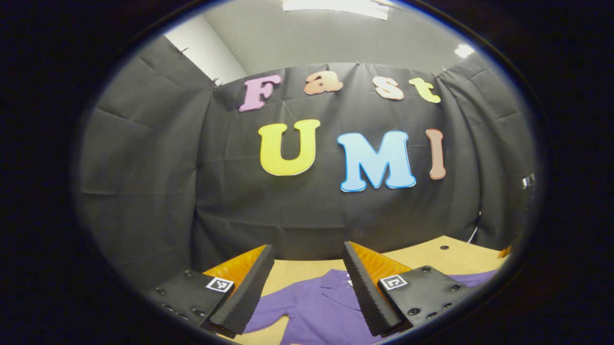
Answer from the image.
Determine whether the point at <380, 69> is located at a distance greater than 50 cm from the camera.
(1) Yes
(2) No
1

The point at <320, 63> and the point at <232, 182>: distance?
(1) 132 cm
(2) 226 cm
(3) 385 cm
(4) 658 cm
1

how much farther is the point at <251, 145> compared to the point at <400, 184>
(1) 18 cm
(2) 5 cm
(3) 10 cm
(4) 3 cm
1

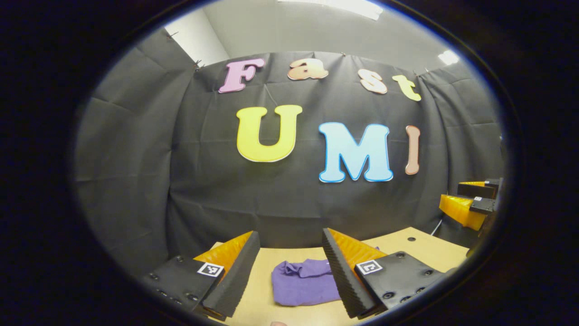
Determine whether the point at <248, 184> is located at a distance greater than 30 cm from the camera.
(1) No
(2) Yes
2

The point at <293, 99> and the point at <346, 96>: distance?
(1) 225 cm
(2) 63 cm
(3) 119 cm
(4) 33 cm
4

